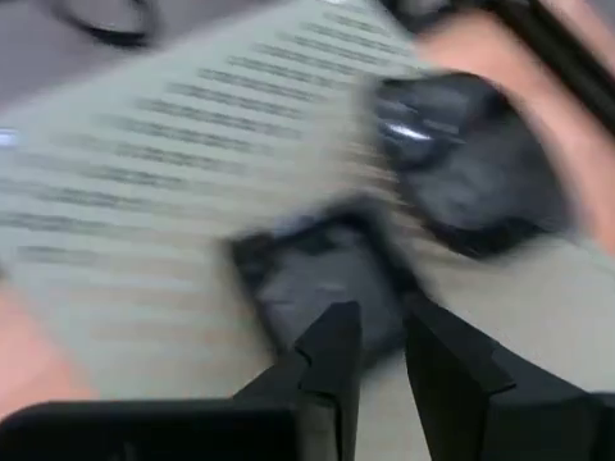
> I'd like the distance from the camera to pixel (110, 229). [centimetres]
15.3 cm.
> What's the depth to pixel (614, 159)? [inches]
Estimated at 17.6 in.
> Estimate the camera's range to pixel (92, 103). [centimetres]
That's 17.1 cm.
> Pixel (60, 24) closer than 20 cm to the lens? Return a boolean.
False
